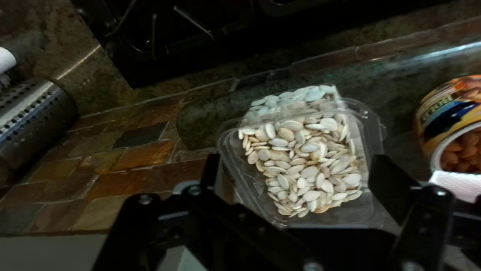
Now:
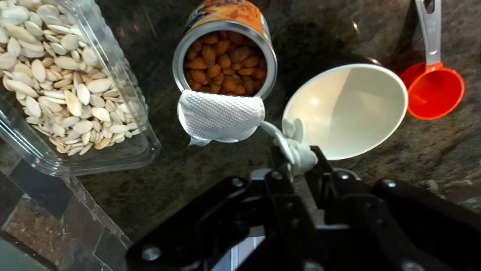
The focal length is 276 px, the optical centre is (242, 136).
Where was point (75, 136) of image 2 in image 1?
[301, 202]
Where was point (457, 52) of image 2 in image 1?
out of view
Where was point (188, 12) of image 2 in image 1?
[425, 91]
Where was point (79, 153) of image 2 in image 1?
[298, 215]
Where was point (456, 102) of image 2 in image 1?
out of view
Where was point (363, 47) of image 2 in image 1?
out of view
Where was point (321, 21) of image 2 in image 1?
out of view
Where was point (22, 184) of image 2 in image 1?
hidden
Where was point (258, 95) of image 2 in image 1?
out of view
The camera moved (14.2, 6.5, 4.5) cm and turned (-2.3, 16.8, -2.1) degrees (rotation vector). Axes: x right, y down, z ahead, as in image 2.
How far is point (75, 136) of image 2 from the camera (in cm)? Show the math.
Match in image 1: (301, 202)
Lens distortion: small
Corrected for the turn = (301, 202) rotated by (2.3, -16.8, 2.1) degrees = (217, 190)
Parallax in x = 217 - 75 = 142 px
Pixels from centre = 217 - 242 = -25 px
Depth = (focal length * move right - pixels from centre * move ahead) / parallax = (276 * 14.2 - (-25) * 4.5) / 142 = (3919.2 - (-112.5)) / 142 = 4031.7 / 142 = 28.4 cm
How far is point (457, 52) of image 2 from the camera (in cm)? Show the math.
Match in image 1: out of view, so can't triangulate
Depth by eye ≈ 28.8 cm
